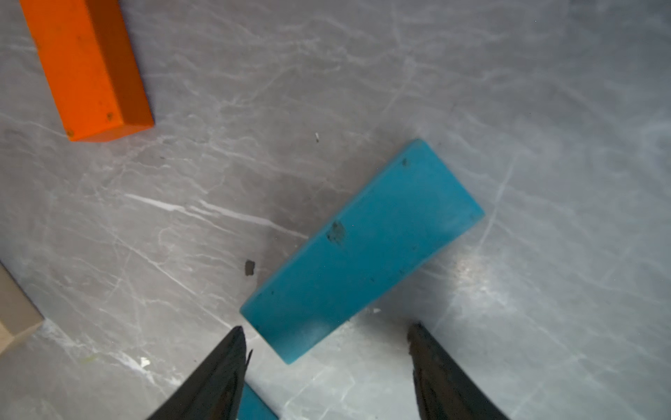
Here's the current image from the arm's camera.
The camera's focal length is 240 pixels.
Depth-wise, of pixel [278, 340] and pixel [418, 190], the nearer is pixel [418, 190].
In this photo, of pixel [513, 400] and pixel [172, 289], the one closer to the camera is pixel [513, 400].
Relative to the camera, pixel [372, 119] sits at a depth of 8.3 centimetres.
